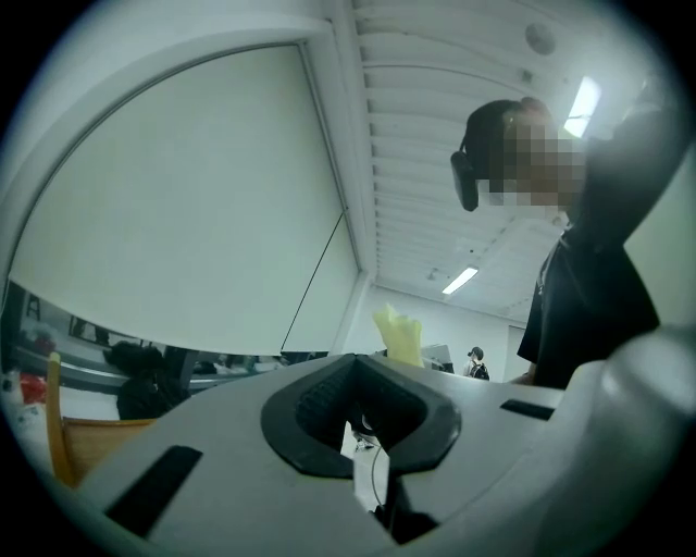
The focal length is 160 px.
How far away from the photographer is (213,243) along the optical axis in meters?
0.638

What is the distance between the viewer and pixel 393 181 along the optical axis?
1.816 meters

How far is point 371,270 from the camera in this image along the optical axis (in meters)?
3.611

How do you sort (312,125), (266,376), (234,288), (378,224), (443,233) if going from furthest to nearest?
(378,224), (443,233), (312,125), (234,288), (266,376)

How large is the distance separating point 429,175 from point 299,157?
1397 millimetres

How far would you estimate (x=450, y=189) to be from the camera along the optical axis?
1.626 metres

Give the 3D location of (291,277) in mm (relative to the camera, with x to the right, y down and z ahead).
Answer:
(-502, 18, 1332)

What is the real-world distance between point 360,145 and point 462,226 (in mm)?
1723

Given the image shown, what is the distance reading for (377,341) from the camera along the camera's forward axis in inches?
137.94

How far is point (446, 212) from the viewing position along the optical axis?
1.927 m

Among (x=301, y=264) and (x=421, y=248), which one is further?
(x=421, y=248)

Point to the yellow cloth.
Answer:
(399, 335)

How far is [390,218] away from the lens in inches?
93.84

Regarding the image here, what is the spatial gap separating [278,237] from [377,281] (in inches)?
133.79

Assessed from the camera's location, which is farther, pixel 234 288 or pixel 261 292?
pixel 261 292

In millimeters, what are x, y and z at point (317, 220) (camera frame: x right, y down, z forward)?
(-330, -530, 1498)

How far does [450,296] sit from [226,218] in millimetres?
4346

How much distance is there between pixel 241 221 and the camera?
76.3 centimetres
